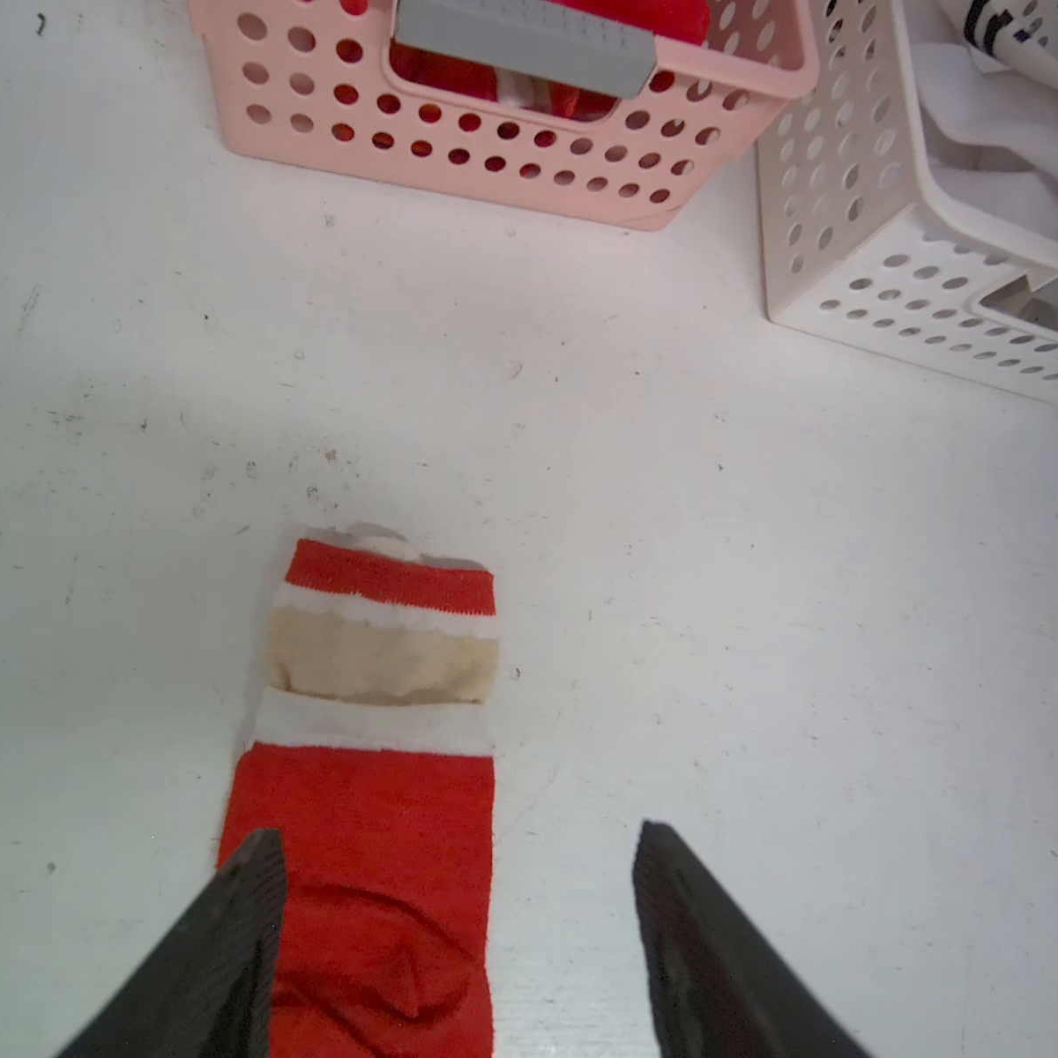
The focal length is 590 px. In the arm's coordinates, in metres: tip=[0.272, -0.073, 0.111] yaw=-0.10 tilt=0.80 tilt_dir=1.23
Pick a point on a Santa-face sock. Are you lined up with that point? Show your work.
Santa-face sock: pixel (366, 765)
Going straight down, the gripper lands at: (390, 788)
Error right in the image ≈ -0.008 m
Error up in the image ≈ 0.006 m
Image right, in the arm's axes = (cos(yaw), sin(yaw)) = (cos(-0.10), sin(-0.10)) = (0.995, -0.100)
Image up, in the arm's axes = (-sin(yaw), cos(yaw)) = (0.100, 0.995)
Move = error right × image right + error up × image up = -0.008 × (0.995, -0.100) + 0.006 × (0.100, 0.995) = (-0.007, 0.007) m
Target = tip + move = (0.272, -0.073) + (-0.007, 0.007) = (0.265, -0.066) m
Length of the move = √((-0.007)² + 0.007²) = 0.010 m
Lined up (within 0.02 m)? 0.010 < 0.02, so yes
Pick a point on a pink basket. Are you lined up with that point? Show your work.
Pink basket: pixel (313, 100)
Going straight down, the gripper lands at: (390, 788)
Error right in the image ≈ -0.039 m
Error up in the image ≈ 0.210 m
Image right, in the arm's axes = (cos(yaw), sin(yaw)) = (cos(-0.10), sin(-0.10)) = (0.995, -0.100)
Image up, in the arm's axes = (-sin(yaw), cos(yaw)) = (0.100, 0.995)
Move = error right × image right + error up × image up = -0.039 × (0.995, -0.100) + 0.210 × (0.100, 0.995) = (-0.018, 0.213) m
Target = tip + move = (0.272, -0.073) + (-0.018, 0.213) = (0.254, 0.140) m
Length of the move = √((-0.018)² + 0.213²) = 0.214 m
Lined up (within 0.02 m)? 0.214 ≥ 0.02, so no
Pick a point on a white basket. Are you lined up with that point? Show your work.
White basket: pixel (883, 258)
Going straight down, the gripper lands at: (390, 788)
Error right in the image ≈ 0.180 m
Error up in the image ≈ 0.180 m
Image right, in the arm's axes = (cos(yaw), sin(yaw)) = (cos(-0.10), sin(-0.10)) = (0.995, -0.100)
Image up, in the arm's axes = (-sin(yaw), cos(yaw)) = (0.100, 0.995)
Move = error right × image right + error up × image up = 0.180 × (0.995, -0.100) + 0.180 × (0.100, 0.995) = (0.197, 0.161) m
Target = tip + move = (0.272, -0.073) + (0.197, 0.161) = (0.469, 0.088) m
Length of the move = √(0.197² + 0.161²) = 0.254 m
Lined up (within 0.02 m)? 0.254 ≥ 0.02, so no
